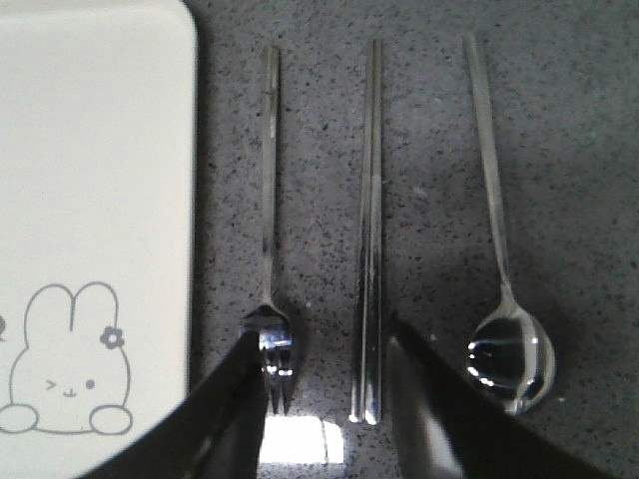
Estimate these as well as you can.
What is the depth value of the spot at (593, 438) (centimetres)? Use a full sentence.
The distance between the lens and the spot at (593, 438) is 21.2 cm.
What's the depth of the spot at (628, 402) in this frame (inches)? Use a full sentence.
In this image, the depth of the spot at (628, 402) is roughly 8.4 in.
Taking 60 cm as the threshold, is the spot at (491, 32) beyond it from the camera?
no
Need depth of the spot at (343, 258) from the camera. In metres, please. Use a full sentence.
Looking through the camera, the spot at (343, 258) is about 0.237 m away.
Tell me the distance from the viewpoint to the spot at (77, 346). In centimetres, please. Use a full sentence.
From the viewpoint of this photo, the spot at (77, 346) is 23.9 cm away.
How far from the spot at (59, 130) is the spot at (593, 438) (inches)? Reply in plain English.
Straight-line distance, the spot at (593, 438) to the spot at (59, 130): 11.7 in.
